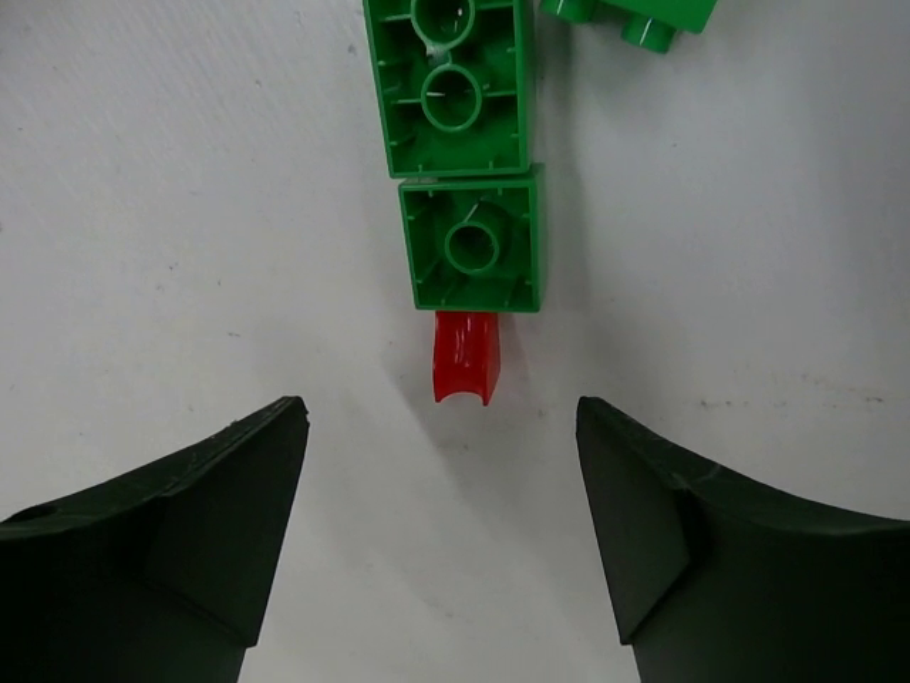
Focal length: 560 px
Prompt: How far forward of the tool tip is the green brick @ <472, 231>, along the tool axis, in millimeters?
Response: around 28 mm

